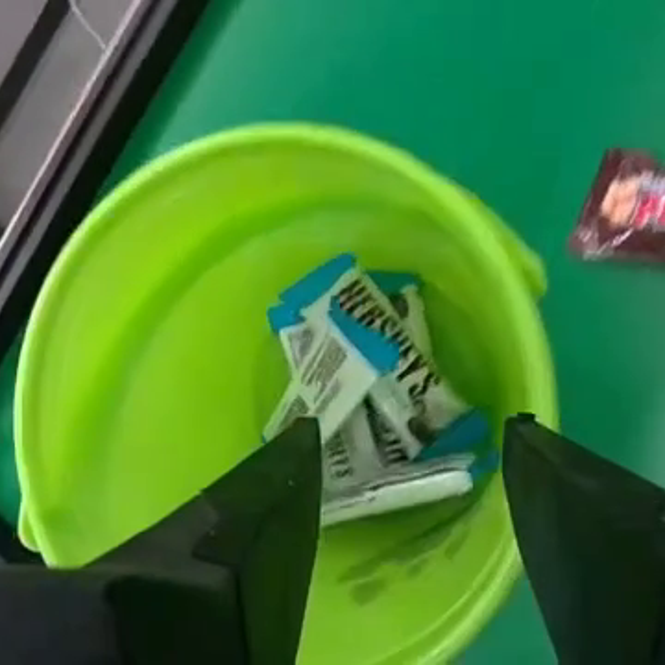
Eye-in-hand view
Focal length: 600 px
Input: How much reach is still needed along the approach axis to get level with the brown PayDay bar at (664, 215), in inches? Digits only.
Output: 4.5
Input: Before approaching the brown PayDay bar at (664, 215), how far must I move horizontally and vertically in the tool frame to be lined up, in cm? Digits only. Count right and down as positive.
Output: (9.6, -2.5)
